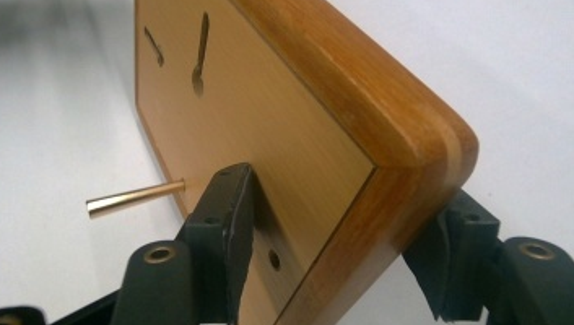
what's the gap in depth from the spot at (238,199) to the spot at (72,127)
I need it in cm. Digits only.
14.4
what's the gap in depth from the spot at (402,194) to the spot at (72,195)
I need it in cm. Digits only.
13.5
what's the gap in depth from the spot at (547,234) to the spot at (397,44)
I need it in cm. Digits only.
7.9
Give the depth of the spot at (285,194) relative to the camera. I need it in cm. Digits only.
8.7
